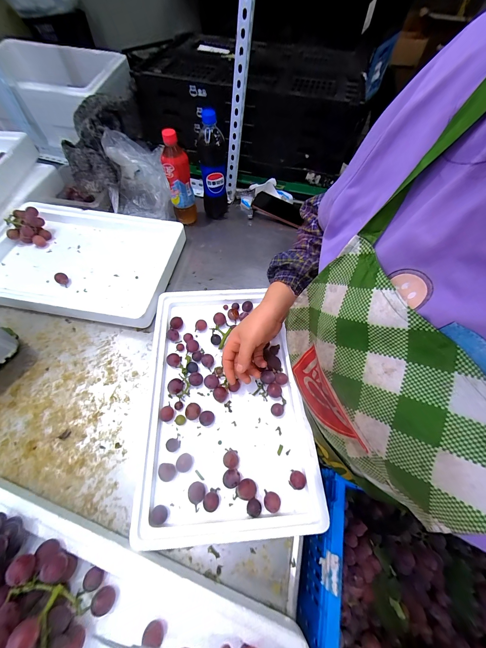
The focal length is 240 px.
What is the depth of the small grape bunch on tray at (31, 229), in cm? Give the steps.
Edges: (6, 234), (51, 234)
Actual span ≈ 11.6 cm
Apparent span = 51 − 6 = 45 px
Depth = focal length × actual span / apparent span = 240 × 11.6 / 45 = 61.9 cm
